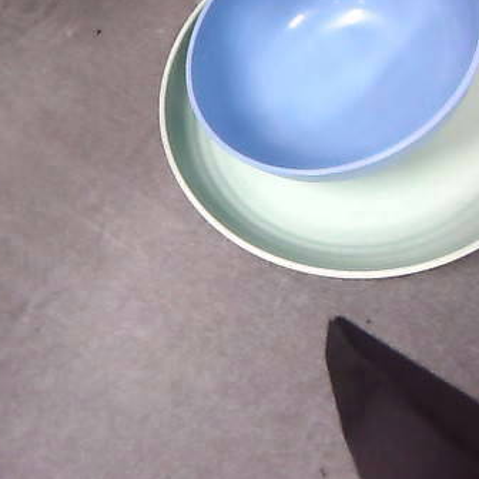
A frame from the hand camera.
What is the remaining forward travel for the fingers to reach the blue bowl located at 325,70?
251 mm

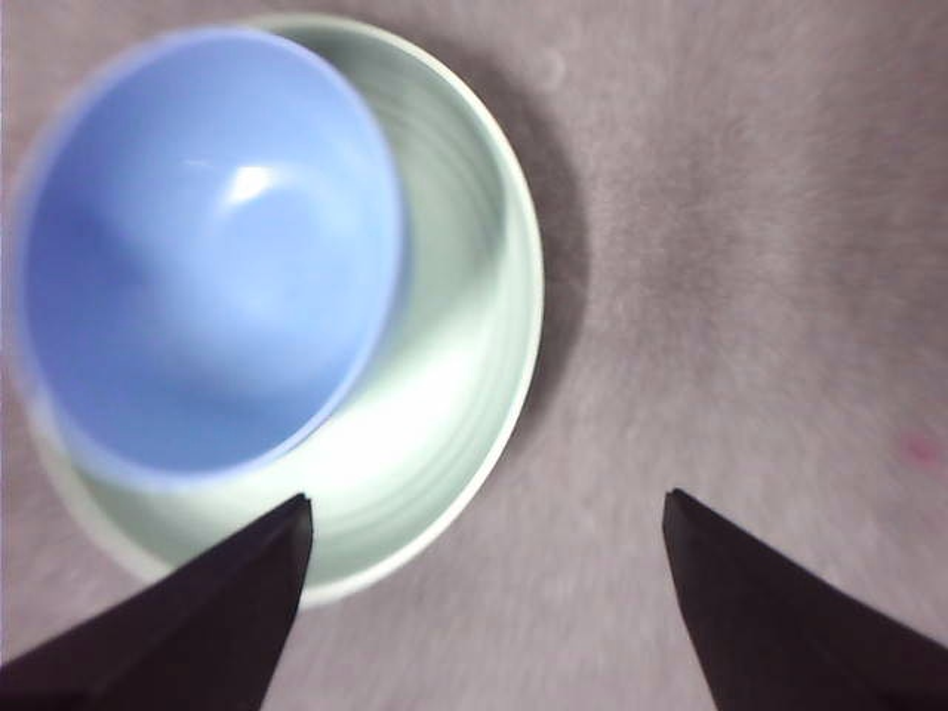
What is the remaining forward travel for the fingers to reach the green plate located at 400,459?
99 mm

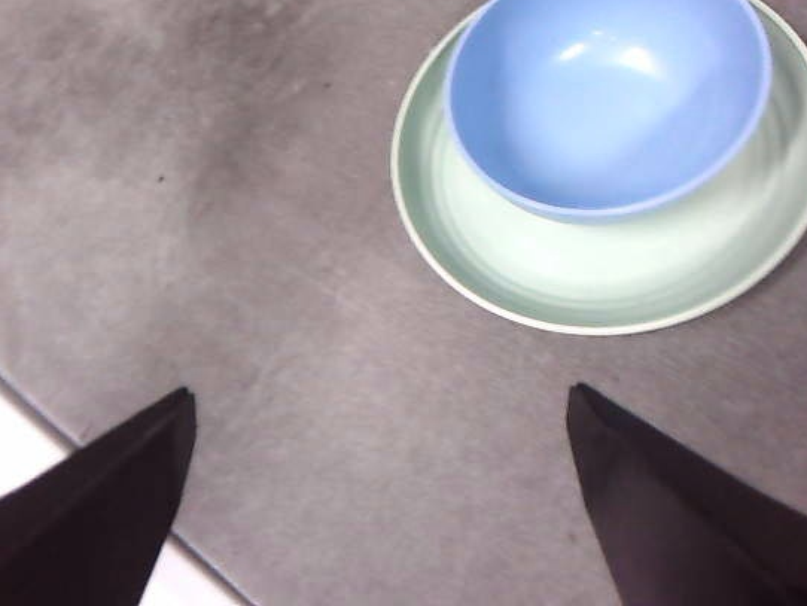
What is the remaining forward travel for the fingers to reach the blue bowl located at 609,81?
262 mm

